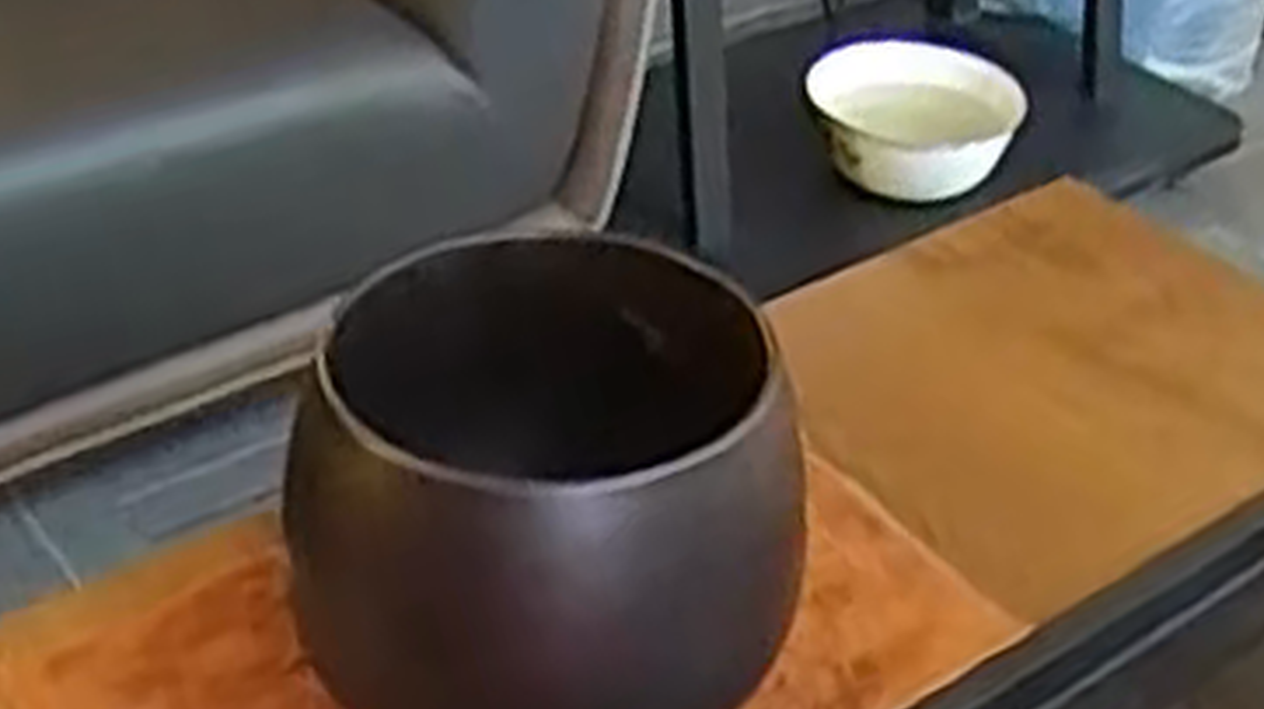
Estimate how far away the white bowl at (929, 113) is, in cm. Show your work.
Edges: (805, 100), (1028, 100)
True size ≈ 20.4 cm
Apparent size = 1028 - 805 = 223 px
Focal length ≈ 1950 px
Depth = focal length × true size / apparent size = 1950 × 20.4 / 223 = 178.4 cm
